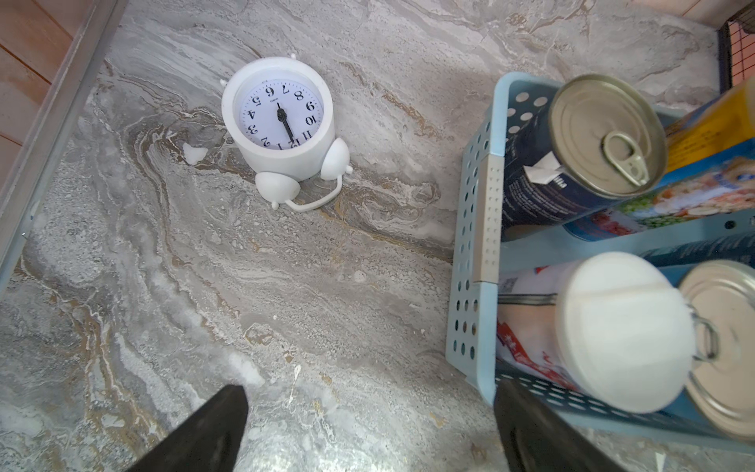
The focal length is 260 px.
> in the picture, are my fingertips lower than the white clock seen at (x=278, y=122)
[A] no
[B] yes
B
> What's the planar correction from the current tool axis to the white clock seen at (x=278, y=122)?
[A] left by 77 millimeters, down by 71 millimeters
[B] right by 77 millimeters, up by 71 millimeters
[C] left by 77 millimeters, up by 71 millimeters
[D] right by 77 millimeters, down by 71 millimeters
C
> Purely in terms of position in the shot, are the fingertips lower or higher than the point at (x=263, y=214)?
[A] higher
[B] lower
B
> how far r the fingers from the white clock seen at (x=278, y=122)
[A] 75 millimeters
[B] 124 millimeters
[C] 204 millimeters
C
